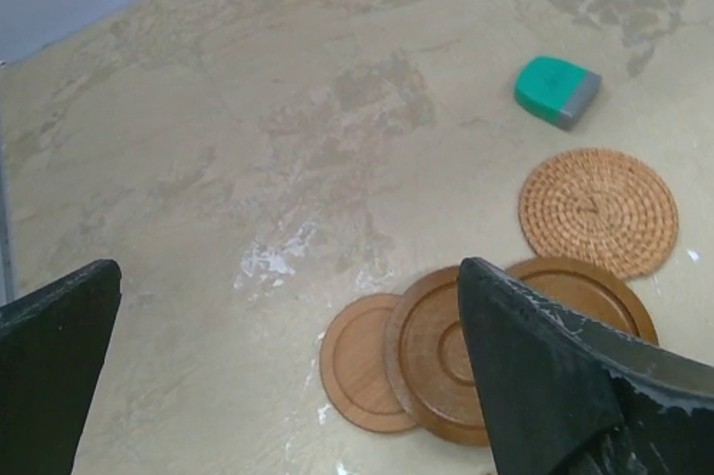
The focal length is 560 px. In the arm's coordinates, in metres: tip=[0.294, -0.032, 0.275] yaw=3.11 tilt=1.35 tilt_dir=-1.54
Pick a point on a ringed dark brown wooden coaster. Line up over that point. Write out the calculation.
Ringed dark brown wooden coaster: pixel (354, 374)
Where the gripper would land: (404, 396)
Error right in the picture ≈ -0.034 m
Error up in the picture ≈ 0.017 m
Picture right, in the arm's axes = (cos(yaw), sin(yaw)) = (cos(3.11), sin(3.11)) = (-1.000, 0.032)
Picture up, in the arm's axes = (-sin(yaw), cos(yaw)) = (-0.032, -1.000)
Move = error right × picture right + error up × picture up = -0.034 × (-1.000, 0.032) + 0.017 × (-0.032, -1.000) = (0.033, -0.018) m
New position = tip + move = (0.294, -0.032) + (0.033, -0.018) = (0.327, -0.050) m
Distance to move = √(0.033² + (-0.018)²) = 0.038 m
Already lined up (within 0.02 m)? 0.038 ≥ 0.02, so no
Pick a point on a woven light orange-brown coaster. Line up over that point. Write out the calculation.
Woven light orange-brown coaster: pixel (594, 206)
Where the gripper would land: (404, 396)
Error right in the picture ≈ 0.139 m
Error up in the picture ≈ 0.117 m
Picture right, in the arm's axes = (cos(yaw), sin(yaw)) = (cos(3.11), sin(3.11)) = (-1.000, 0.032)
Picture up, in the arm's axes = (-sin(yaw), cos(yaw)) = (-0.032, -1.000)
Move = error right × picture right + error up × picture up = 0.139 × (-1.000, 0.032) + 0.117 × (-0.032, -1.000) = (-0.143, -0.113) m
New position = tip + move = (0.294, -0.032) + (-0.143, -0.113) = (0.151, -0.145) m
Distance to move = √((-0.143)² + (-0.113)²) = 0.182 m
Already lined up (within 0.02 m)? 0.182 ≥ 0.02, so no
